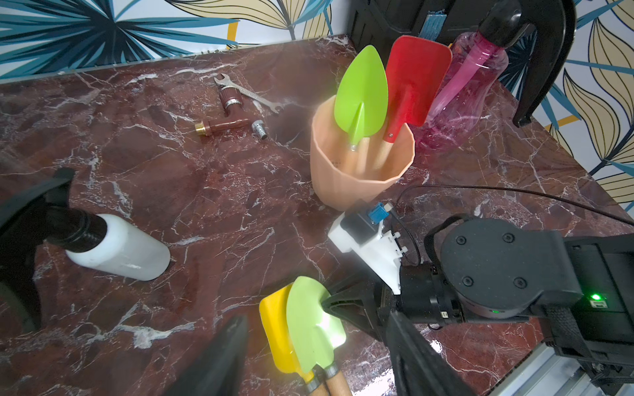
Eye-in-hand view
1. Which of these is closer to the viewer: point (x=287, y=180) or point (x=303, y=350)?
point (x=303, y=350)
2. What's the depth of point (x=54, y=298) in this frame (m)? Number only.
0.266
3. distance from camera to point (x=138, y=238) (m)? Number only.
0.236
